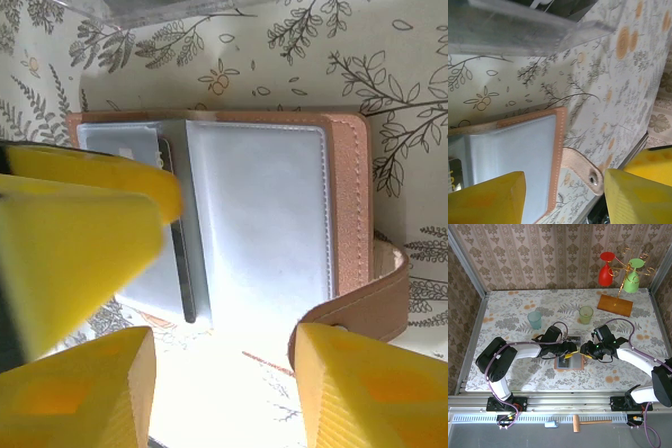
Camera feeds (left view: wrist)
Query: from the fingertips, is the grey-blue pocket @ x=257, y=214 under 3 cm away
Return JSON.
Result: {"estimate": false}
